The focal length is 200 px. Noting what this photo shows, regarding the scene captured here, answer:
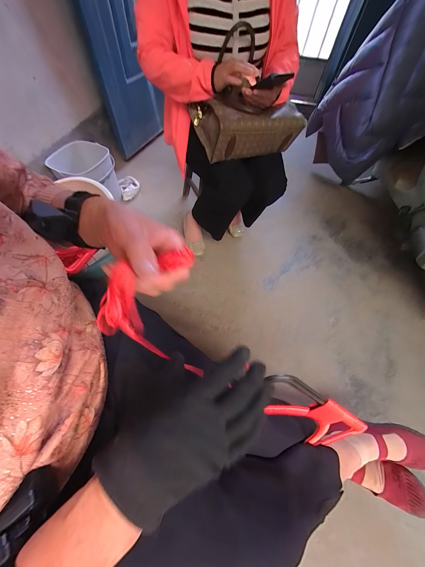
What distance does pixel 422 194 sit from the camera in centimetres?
87.5

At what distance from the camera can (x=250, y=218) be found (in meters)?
0.91

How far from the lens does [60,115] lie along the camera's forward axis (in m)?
0.97

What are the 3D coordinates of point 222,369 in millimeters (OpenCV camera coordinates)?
(10, 86, 204)

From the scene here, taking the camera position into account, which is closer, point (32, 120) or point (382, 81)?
point (382, 81)

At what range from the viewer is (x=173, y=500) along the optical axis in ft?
0.56

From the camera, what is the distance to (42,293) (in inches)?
8.06

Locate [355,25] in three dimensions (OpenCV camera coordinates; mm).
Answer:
(1021, -1846, 1460)

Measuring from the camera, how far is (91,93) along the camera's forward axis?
3.638 feet

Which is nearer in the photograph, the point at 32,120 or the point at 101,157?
the point at 32,120

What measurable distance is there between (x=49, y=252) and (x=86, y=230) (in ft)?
0.17

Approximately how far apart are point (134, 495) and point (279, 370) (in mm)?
736

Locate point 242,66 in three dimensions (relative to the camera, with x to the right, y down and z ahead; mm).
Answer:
(82, -594, 558)

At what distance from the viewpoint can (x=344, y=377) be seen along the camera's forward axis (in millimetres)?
762

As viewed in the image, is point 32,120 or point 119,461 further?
point 32,120

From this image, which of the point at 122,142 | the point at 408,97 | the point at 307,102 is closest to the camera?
the point at 408,97

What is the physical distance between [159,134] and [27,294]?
203.4cm

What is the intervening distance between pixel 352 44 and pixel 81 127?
6.804 ft

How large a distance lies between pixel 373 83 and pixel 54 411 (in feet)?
4.28

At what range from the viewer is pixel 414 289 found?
0.94 meters

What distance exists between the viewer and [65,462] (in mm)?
210

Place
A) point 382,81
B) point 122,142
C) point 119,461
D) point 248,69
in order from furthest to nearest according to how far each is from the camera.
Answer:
point 122,142, point 382,81, point 248,69, point 119,461

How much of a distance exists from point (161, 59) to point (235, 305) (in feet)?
2.82
